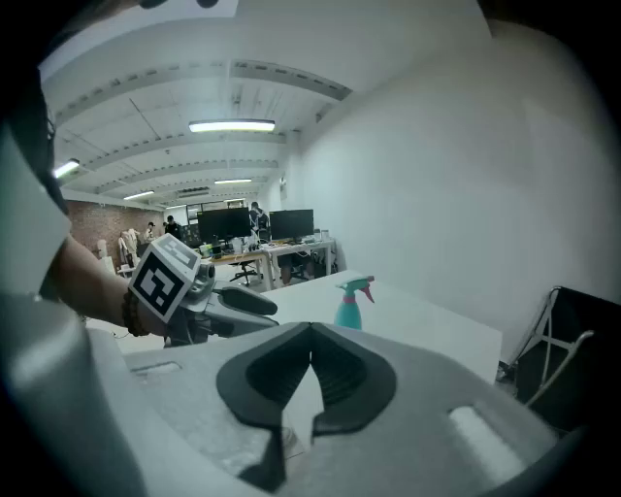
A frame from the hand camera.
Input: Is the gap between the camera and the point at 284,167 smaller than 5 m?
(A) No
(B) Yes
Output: (B) Yes
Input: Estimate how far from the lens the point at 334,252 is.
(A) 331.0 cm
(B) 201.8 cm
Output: (B) 201.8 cm
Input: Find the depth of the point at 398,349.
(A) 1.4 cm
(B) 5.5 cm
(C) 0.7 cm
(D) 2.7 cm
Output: (B) 5.5 cm
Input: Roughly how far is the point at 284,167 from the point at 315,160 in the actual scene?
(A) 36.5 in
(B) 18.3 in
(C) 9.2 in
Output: (A) 36.5 in
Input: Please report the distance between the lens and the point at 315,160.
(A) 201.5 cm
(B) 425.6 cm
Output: (A) 201.5 cm
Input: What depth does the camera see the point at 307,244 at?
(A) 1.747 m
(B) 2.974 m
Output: (A) 1.747 m
